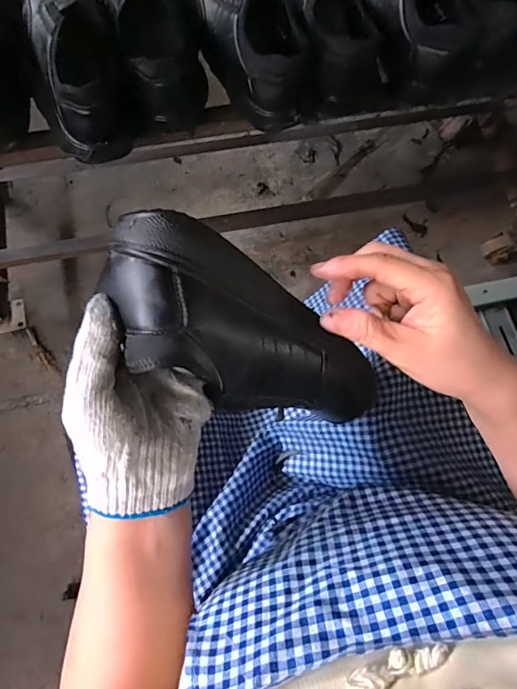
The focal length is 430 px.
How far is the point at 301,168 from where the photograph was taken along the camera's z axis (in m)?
1.15

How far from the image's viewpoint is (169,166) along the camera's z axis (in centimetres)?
111.1

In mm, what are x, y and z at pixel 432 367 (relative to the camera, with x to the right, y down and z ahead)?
(111, 14, 281)

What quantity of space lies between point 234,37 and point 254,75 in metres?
0.06

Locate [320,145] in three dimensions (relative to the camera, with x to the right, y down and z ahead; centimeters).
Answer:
(17.0, -54.7, 116.0)

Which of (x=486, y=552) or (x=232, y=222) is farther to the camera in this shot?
(x=232, y=222)

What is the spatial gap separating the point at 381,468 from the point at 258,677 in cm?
26.9

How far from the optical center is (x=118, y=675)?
29.5cm

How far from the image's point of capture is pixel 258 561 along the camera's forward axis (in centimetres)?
31.9

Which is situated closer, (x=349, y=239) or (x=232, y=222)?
(x=232, y=222)

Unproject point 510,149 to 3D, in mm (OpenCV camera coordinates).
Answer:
(605, -471, 1035)

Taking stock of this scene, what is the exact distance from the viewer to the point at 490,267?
1137mm

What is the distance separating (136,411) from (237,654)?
0.14 m

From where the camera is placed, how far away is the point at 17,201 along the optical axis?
3.424 feet

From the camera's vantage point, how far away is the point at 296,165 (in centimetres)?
114.6

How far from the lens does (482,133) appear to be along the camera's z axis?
1094mm

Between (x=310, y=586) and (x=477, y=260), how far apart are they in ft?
3.63

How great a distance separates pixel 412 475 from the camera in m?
0.45

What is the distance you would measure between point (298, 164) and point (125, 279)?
1.03 metres

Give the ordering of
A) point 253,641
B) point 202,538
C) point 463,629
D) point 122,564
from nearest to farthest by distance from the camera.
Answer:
point 463,629, point 253,641, point 122,564, point 202,538

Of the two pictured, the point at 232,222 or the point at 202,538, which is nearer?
the point at 202,538

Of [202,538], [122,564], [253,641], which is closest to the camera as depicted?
[253,641]

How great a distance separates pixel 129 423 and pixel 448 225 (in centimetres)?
114.7
